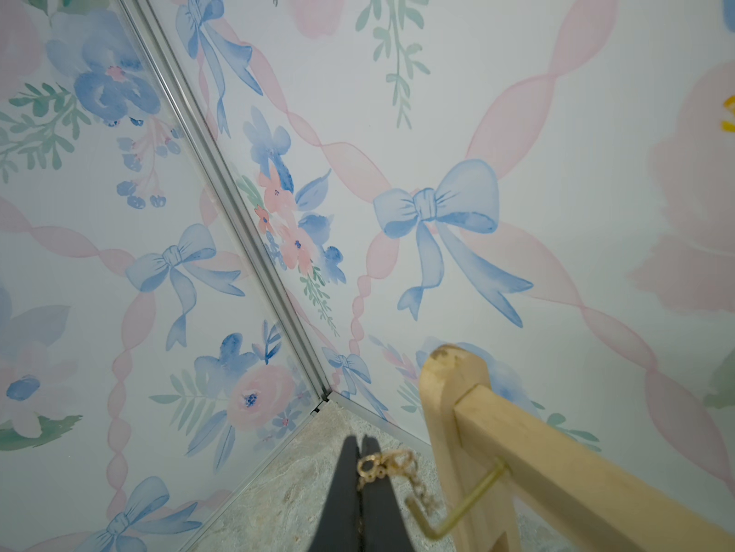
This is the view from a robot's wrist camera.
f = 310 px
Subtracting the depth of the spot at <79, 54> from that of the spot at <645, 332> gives -20 cm.
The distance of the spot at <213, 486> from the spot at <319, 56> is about 69 cm.
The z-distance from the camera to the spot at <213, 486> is 59 cm.
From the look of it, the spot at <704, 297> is 20 cm from the camera.
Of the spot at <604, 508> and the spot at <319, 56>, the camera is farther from the spot at <319, 56>.
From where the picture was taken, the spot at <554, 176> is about 22 cm away.
